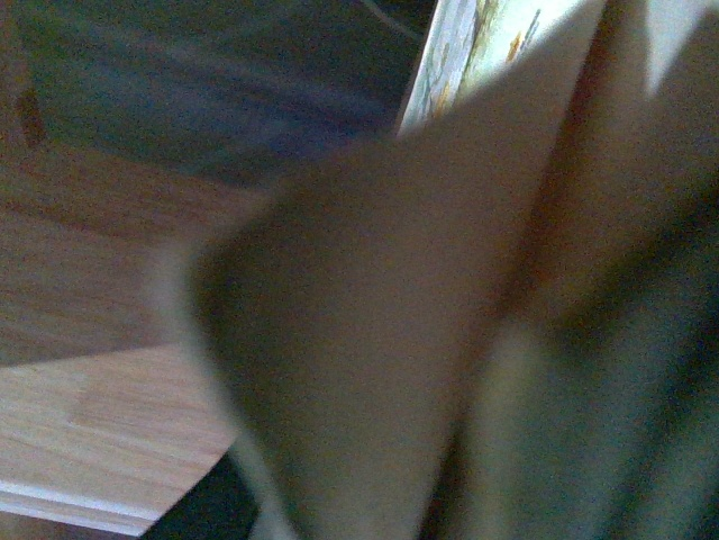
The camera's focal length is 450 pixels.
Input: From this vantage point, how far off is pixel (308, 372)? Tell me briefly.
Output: Roughly 0.085 m.
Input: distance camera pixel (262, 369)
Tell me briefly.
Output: The depth is 0.084 m.
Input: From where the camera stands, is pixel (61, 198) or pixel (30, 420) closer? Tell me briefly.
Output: Pixel (30, 420) is closer.
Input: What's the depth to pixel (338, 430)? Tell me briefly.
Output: I'd estimate 0.082 m.
